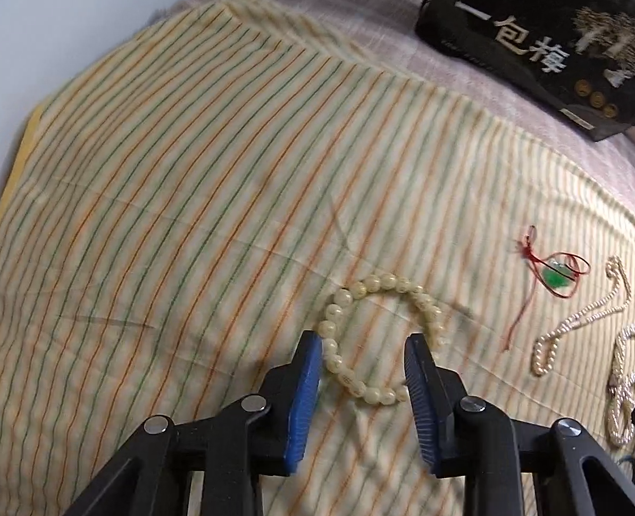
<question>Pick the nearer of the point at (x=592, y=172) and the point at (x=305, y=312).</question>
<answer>the point at (x=305, y=312)</answer>
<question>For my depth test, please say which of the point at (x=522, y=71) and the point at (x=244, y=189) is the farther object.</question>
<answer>the point at (x=522, y=71)</answer>
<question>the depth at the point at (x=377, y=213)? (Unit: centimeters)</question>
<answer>16.0 centimetres</answer>
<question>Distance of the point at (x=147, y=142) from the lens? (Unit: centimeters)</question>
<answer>15.0 centimetres</answer>
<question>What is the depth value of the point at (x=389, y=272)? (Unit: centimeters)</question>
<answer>15.2 centimetres</answer>
